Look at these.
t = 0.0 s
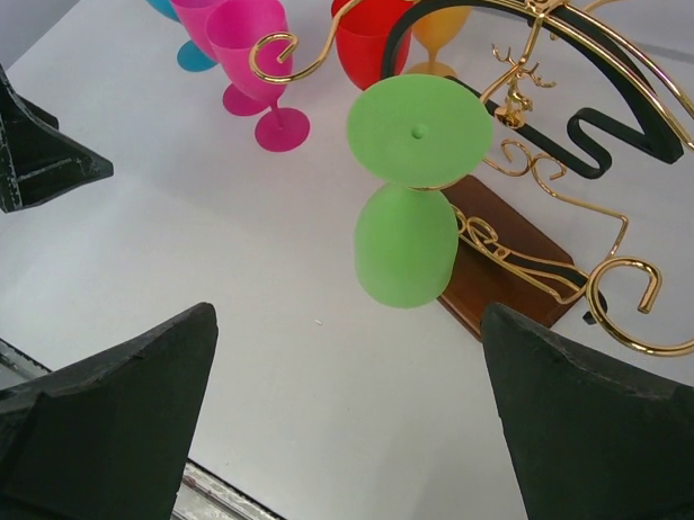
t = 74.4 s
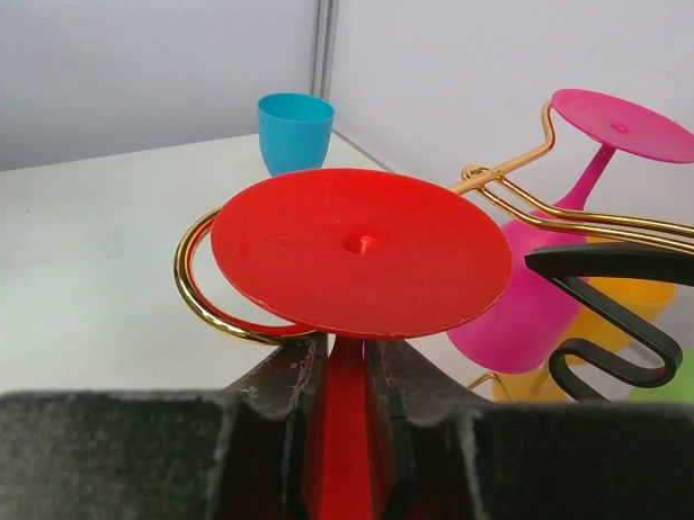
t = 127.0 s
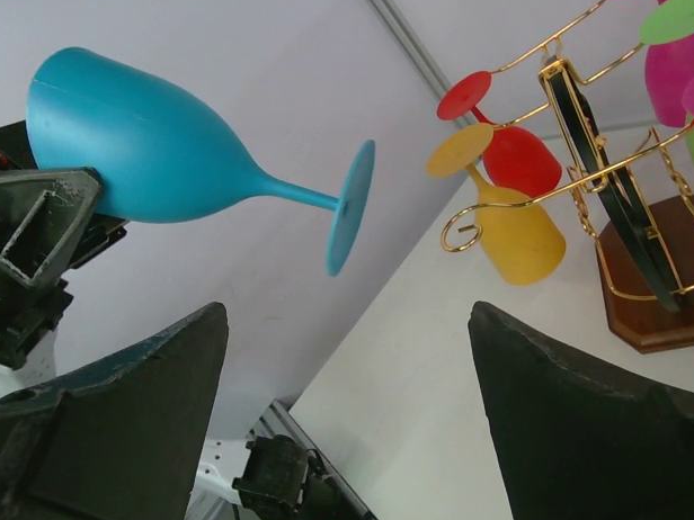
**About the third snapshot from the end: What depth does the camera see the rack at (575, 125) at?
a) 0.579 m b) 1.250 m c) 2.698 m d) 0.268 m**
d) 0.268 m

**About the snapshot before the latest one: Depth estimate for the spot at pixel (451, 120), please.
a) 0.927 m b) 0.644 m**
b) 0.644 m

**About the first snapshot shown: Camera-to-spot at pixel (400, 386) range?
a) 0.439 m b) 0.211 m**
a) 0.439 m

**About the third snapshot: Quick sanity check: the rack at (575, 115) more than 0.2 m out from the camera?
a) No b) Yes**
b) Yes

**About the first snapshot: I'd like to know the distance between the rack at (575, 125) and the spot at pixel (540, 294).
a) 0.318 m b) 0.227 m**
b) 0.227 m

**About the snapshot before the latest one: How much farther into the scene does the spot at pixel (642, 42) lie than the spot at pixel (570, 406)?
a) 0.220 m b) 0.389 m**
b) 0.389 m

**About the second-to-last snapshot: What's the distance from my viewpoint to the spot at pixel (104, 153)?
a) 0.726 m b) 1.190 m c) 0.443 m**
a) 0.726 m

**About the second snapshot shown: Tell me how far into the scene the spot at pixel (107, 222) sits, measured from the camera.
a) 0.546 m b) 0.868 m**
a) 0.546 m

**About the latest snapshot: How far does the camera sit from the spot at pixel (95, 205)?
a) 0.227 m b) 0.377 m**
a) 0.227 m

